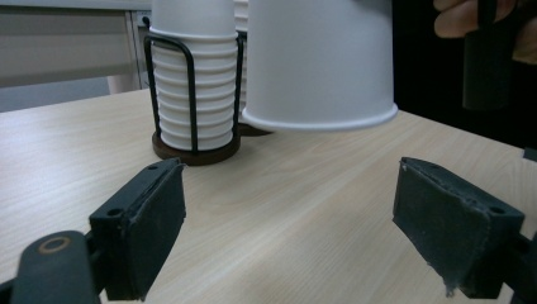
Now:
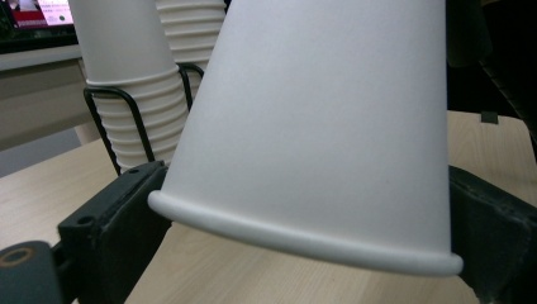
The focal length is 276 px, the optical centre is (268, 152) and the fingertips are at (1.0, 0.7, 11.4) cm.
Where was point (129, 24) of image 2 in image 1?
out of view
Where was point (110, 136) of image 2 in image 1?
[159, 86]
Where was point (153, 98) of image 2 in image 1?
[209, 58]
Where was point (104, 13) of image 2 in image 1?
out of view
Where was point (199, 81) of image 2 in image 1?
[247, 54]
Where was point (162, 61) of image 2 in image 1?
[225, 24]
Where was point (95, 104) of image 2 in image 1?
[152, 52]
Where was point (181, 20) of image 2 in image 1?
out of view
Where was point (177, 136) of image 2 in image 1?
[223, 100]
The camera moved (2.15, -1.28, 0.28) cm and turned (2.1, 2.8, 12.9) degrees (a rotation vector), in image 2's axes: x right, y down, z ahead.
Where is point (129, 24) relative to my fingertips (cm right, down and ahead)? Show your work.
In image 1: out of view, so can't triangulate
Depth ≈ 23.5 cm
Right of the camera ≈ -12.0 cm
Down from the camera ≈ -11.0 cm
From the fingertips = (right, down, depth) - fingertips = (-12.0, -11.0, 23.5) - (1.0, 0.7, 11.4) = (-13.0, -11.7, 12.1) cm
Between the fingers? no
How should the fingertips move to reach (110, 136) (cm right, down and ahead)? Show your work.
In image 1: (159, 86)
Lens distortion: small
Corrected for the turn = (159, 86) rotated by (-2.1, -2.8, -12.9) degrees = (133, 123)
Shift in x = 133 - 110 = 23 px
Pixels from centre = 133 - 268 = -135 px
Depth = (focal length × move right - pixels from centre × move ahead) / shift = (276 × 2.15 - (-135) × 0.28) / 23 = (593.4 - (-37.8)) / 23 = 631.2 / 23 = 27.4 cm
Right of the camera = (x - centre x) × depth / focal length = (110 - 268) × 27.4 / 276 = -15.7 cm
Down from the camera = (y - centre y) × depth / focal length = (136 - 152) × 27.4 / 276 = -1.6 cm
From the fingertips = (right, down, depth) - fingertips = (-15.7, -1.6, 27.4) - (1.0, 0.7, 11.4) = (-16.7, -2.3, 16.0) cm
Between the fingers? no
